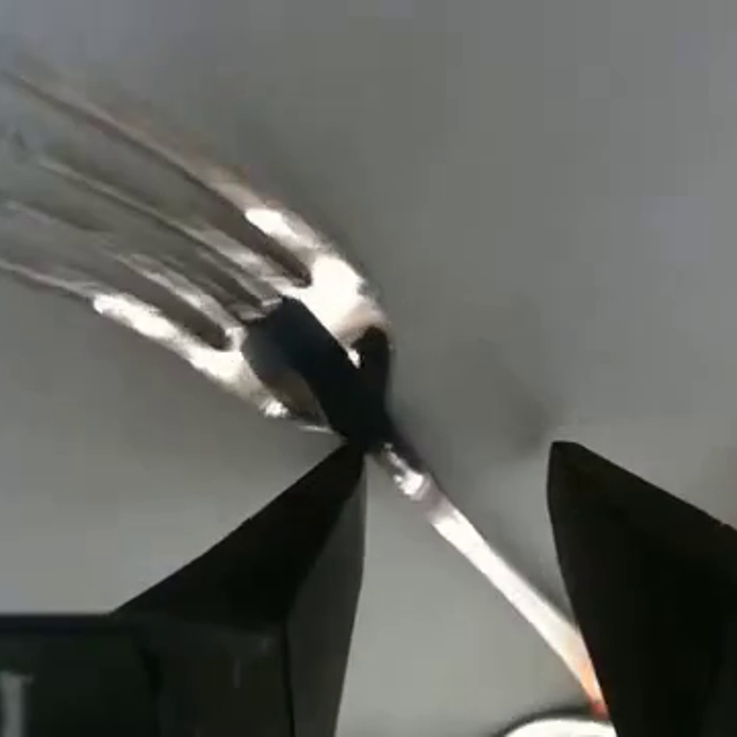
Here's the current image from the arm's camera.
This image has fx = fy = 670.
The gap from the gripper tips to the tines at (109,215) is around 6.6 cm.
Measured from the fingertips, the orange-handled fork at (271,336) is 4.1 cm away.
